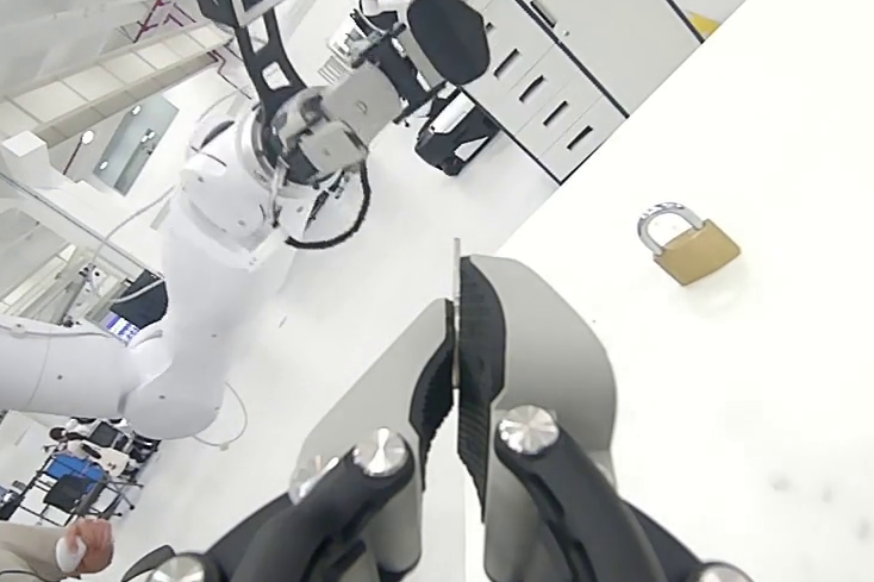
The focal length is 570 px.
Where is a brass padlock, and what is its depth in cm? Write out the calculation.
Location: (698, 251)
Edges: (659, 266), (705, 220)
Apparent size = sqrt((705 - 659)**2 + (266 - 220)**2) = 65 px
Real size ~ 4.1 cm
Depth = focal length * real size / apparent size = 570 * 4.1 / 65 = 36.0 cm
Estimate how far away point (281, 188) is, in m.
0.427
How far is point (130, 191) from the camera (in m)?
5.728
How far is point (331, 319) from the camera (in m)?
3.860
